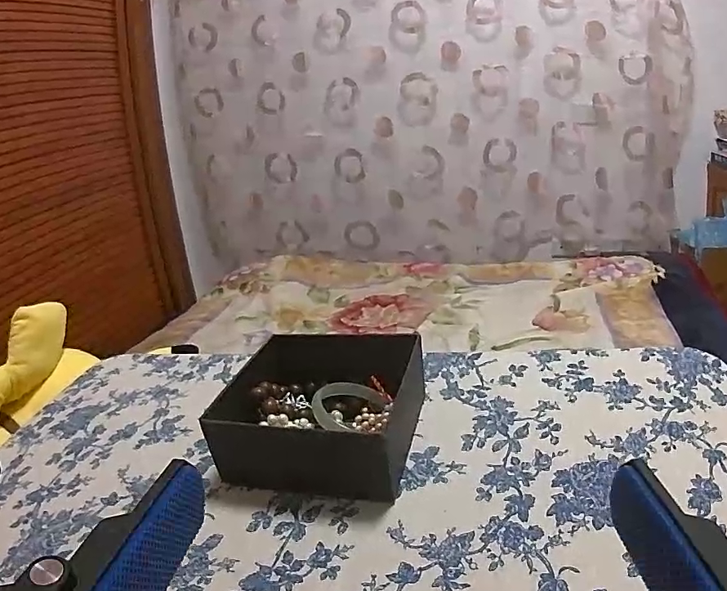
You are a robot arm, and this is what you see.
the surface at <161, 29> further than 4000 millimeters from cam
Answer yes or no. no
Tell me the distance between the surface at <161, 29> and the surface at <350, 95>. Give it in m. It comes to 1.025 meters.
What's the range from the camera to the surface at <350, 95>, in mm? The depth is 2074 millimeters.
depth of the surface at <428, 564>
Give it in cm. It's 24.8 centimeters away.
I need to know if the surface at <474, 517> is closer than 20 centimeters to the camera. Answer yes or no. no
